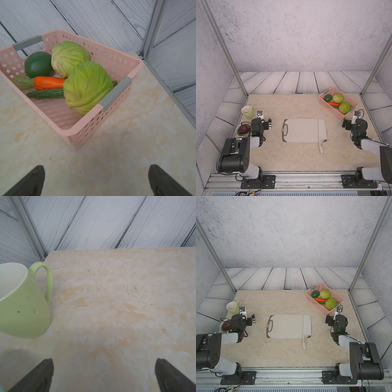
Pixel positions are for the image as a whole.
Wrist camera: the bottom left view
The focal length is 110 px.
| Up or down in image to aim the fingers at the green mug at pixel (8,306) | up |
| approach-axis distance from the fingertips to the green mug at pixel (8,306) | 1.6 inches |
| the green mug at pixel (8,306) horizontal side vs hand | left |
